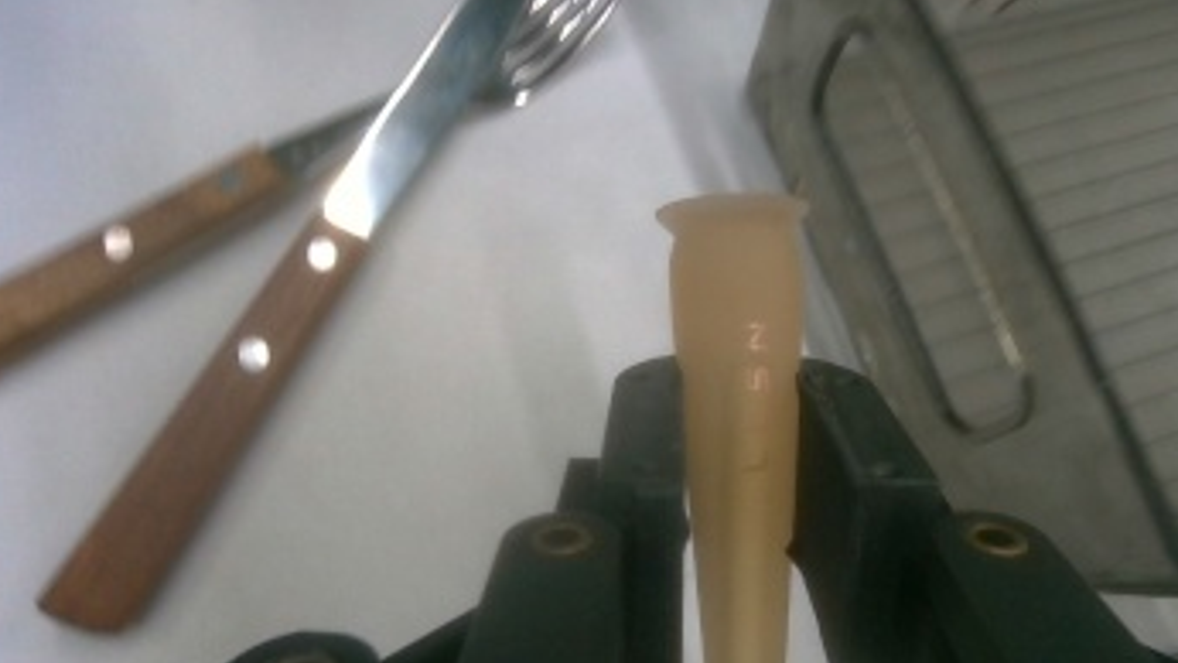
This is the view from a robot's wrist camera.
real length of the pale wooden handle @ [100, 589] (inches)? A rough figure will do.
4
